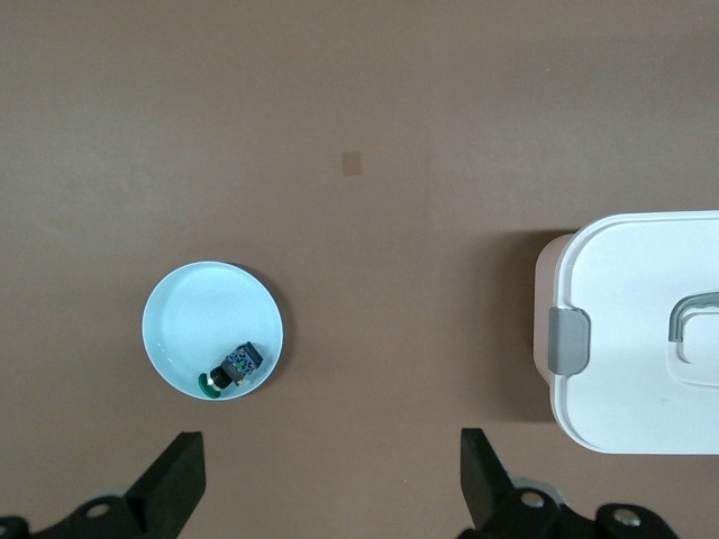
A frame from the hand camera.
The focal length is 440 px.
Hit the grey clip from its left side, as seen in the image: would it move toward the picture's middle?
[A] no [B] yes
[A] no
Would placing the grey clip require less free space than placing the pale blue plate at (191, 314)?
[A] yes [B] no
[A] yes
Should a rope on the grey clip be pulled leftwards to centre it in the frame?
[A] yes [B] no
[A] yes
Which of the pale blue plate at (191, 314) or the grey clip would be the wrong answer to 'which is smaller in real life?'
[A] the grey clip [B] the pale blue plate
[B] the pale blue plate
